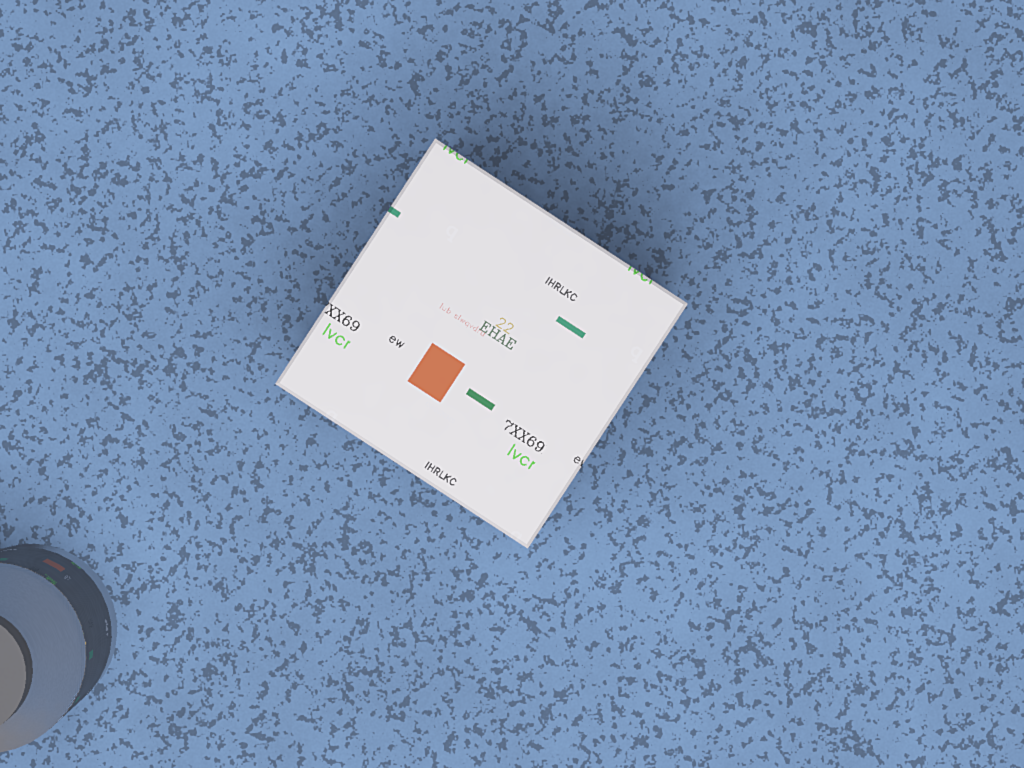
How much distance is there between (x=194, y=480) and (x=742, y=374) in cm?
15.3

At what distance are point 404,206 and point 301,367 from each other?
4.6cm

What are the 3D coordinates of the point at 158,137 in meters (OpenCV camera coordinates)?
(-0.097, -0.067, 1.017)

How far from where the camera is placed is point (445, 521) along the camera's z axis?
3.345 ft

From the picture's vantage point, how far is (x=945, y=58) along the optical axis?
3.338 ft

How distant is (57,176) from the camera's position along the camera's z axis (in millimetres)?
1018

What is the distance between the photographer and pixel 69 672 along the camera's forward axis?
0.93 m

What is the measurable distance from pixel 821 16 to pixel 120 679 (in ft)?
0.87

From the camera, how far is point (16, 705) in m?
0.89

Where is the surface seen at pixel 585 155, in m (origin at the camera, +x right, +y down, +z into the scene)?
(0.020, -0.063, 1.018)

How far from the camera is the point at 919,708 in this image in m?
1.02

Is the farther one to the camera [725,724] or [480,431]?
[725,724]

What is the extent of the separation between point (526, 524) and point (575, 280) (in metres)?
0.06

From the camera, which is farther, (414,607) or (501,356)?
(414,607)

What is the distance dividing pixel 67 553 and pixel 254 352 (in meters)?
0.07

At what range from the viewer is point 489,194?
89.6 cm

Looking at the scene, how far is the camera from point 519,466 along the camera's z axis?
35.32 inches

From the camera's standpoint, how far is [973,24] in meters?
1.02

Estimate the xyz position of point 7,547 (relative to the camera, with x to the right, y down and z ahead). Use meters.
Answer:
(-0.138, 0.045, 1.016)
